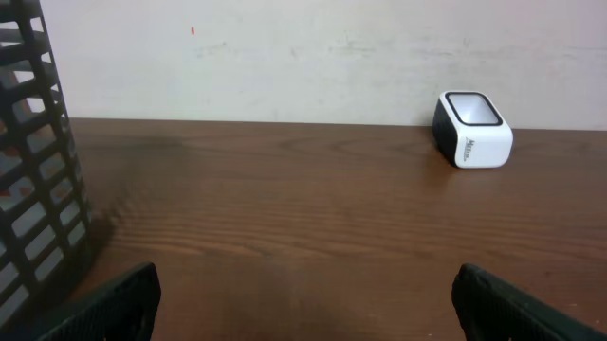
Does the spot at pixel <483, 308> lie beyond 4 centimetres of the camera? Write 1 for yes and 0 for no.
1
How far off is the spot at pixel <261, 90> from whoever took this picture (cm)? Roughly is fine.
58 centimetres
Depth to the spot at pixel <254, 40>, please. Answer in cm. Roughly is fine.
54 centimetres
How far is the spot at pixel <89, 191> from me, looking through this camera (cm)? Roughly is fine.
40 centimetres
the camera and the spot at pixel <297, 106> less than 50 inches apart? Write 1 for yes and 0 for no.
1
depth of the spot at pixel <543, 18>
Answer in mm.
517 millimetres
